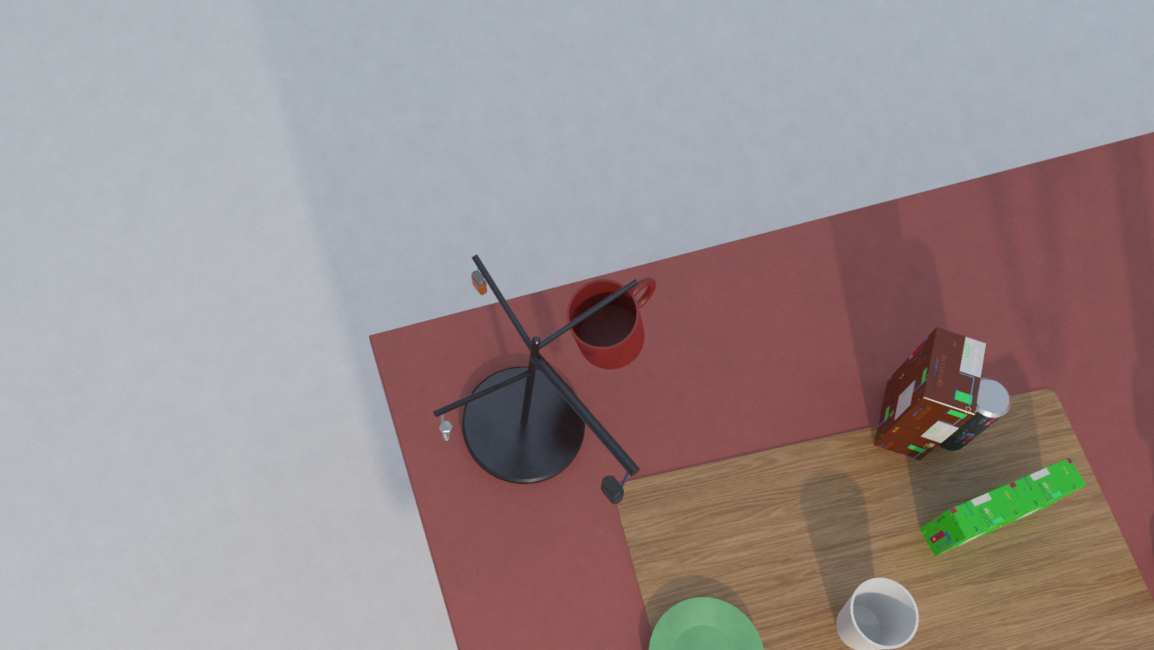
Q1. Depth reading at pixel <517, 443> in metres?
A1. Pixel <517, 443> appears at a camera distance of 1.37 m.

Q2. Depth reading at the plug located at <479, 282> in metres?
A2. The plug located at <479, 282> appears at a camera distance of 1.19 m.

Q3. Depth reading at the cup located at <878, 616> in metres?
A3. The cup located at <878, 616> appears at a camera distance of 1.32 m.

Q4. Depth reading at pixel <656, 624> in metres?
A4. Pixel <656, 624> appears at a camera distance of 1.28 m.

